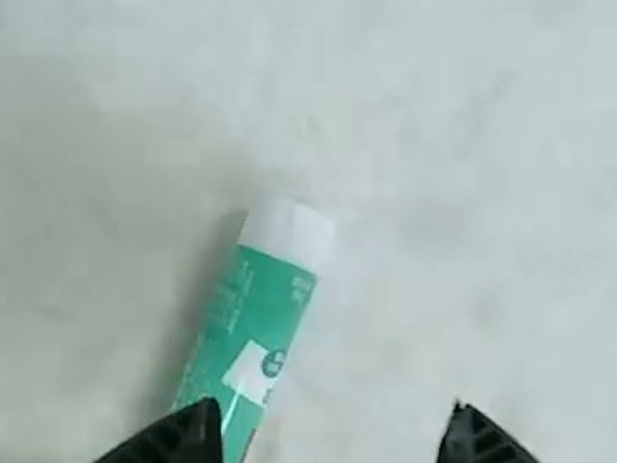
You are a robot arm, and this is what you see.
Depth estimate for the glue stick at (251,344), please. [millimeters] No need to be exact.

182 mm

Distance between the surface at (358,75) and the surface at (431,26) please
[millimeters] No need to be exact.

22 mm

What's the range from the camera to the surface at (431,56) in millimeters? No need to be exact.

207 mm

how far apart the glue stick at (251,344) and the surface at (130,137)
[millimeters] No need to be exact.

63 mm

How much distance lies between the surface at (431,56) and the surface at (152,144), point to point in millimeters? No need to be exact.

75 mm

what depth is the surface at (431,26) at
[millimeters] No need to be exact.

208 mm

